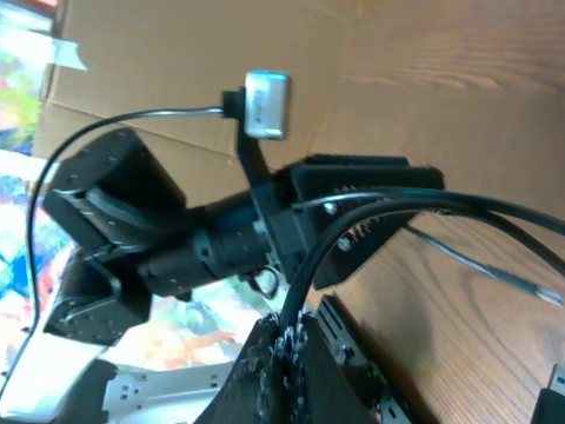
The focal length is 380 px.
- What is the range offset of the spot at pixel (215, 338) behind the spot at pixel (385, 108)? In inches, please. No need to be exact.
- About 17 inches
- What is the range offset of the spot at pixel (414, 230) behind the spot at pixel (173, 373)? In inches, please. No need to be exact.
- About 3 inches
- What is the range offset of the spot at pixel (470, 75) behind the spot at pixel (427, 172)? In inches, please. No need to be exact.
- About 12 inches
- How far away does the spot at pixel (487, 28) sit from the point where this was shot? In inches, please. No need to be exact.
- About 20 inches
- What's the distance between the spot at pixel (173, 373) and the spot at pixel (385, 108)? In inches, please. No need to be exact.
- About 22 inches
